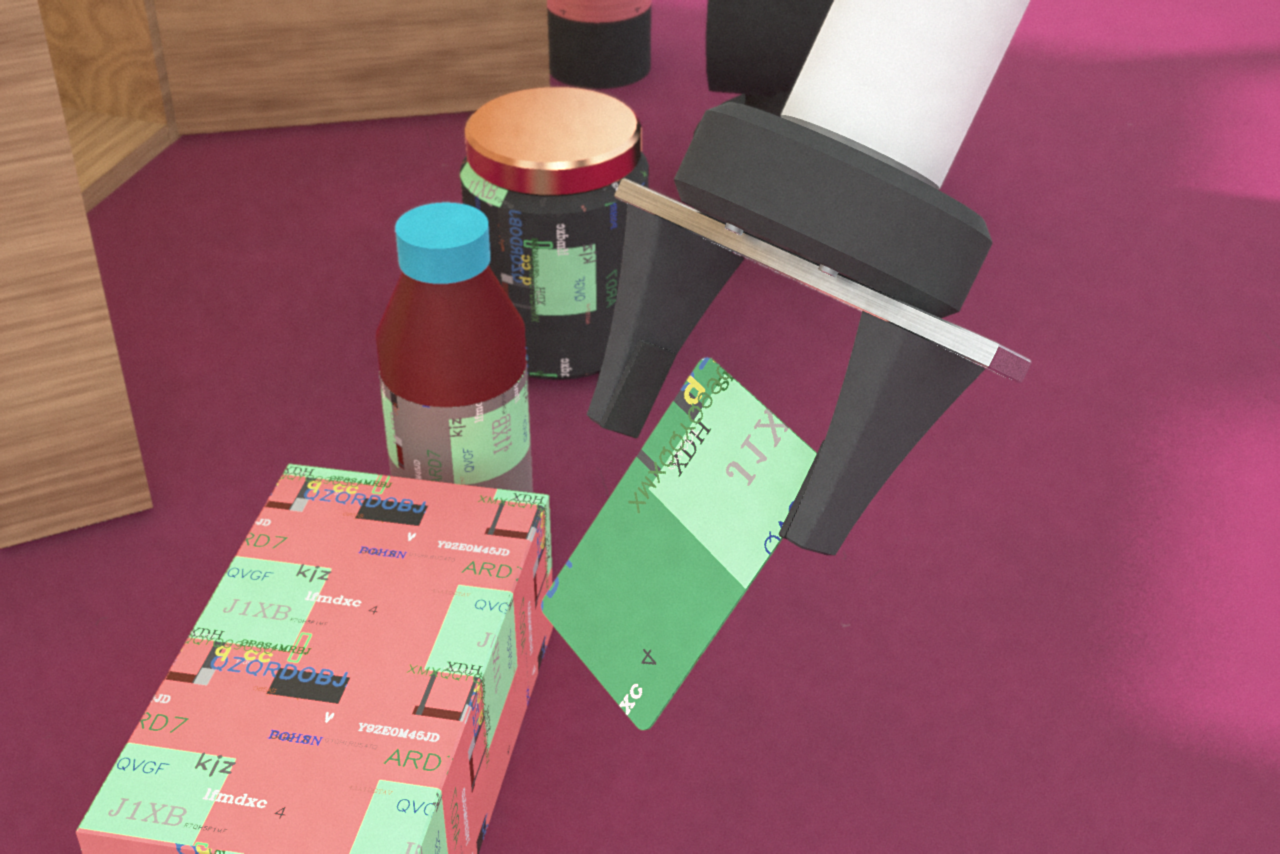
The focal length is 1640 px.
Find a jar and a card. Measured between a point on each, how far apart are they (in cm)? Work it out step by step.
Jar: pixel (555, 215), depth ≈ 64.5 cm
Card: pixel (678, 541), depth ≈ 43.0 cm
Offset across the image ≈ 12.1 cm
Depth offset = 64.5 - 43.0 = 21.5 cm
Distance = sqrt(offset across the image^2 + depth offset^2) = sqrt(12.1^2 + 21.5^2) = 24.7 cm
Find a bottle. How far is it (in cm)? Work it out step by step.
Location: (453, 358)
Edge pixels: (443, 203), (457, 483)
Size in the image = sqrt((457 - 443)^2 + (483 - 203)^2) = 280 px
Actual size ≈ 9.6 cm
Distance from the camera = focal length * actual size / size in the image = 1640 * 9.6 / 280 = 56.2 cm
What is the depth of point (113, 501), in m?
0.618
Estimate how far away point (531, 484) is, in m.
0.596
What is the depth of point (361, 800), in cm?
43.9
